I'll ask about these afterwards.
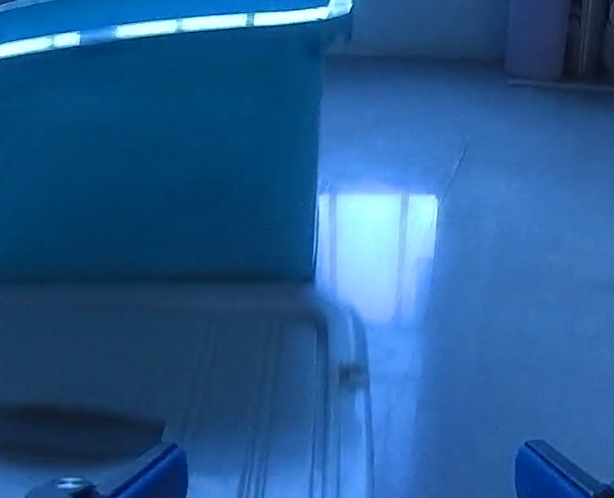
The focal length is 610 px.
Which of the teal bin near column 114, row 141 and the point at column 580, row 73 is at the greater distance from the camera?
The point at column 580, row 73
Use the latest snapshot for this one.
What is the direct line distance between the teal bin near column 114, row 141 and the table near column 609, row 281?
12.7 in
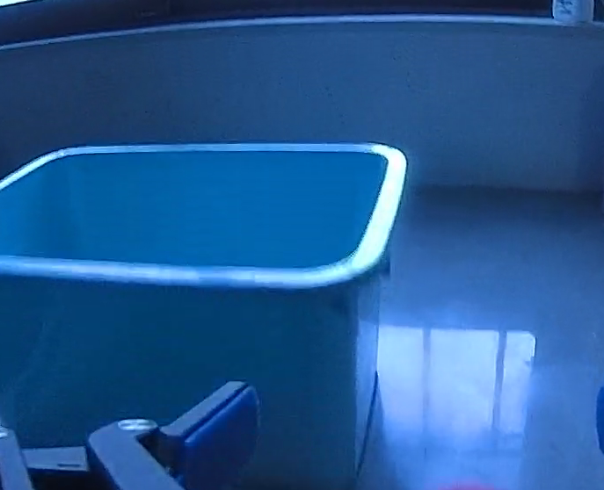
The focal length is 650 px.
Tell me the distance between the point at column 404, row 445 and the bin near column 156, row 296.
8.4 in
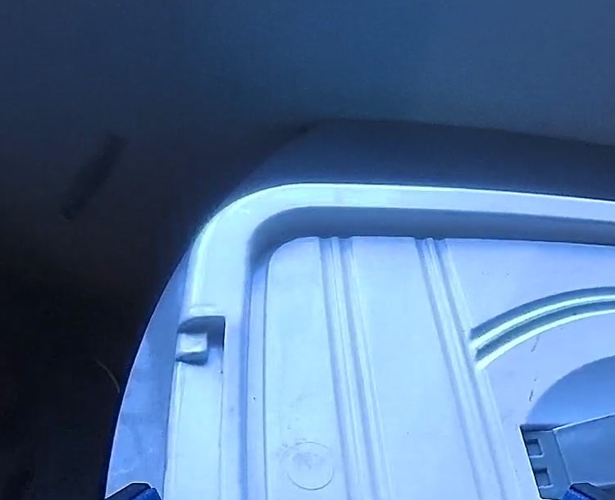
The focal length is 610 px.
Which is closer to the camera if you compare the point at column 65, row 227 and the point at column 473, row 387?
The point at column 473, row 387
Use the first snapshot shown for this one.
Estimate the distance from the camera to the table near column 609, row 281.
15.0 in
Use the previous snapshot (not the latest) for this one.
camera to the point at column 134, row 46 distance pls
36.7 in
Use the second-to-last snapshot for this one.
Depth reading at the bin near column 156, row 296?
12.9 in
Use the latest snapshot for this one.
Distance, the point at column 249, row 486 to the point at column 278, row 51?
20.3 in
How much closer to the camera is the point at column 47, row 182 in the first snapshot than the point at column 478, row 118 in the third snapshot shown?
12.3 in
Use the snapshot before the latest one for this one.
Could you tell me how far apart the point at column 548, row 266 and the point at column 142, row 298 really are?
18.6 in
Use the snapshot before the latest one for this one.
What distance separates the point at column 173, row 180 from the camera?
21.0 in
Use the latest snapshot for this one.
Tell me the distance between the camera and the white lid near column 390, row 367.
6.8 in
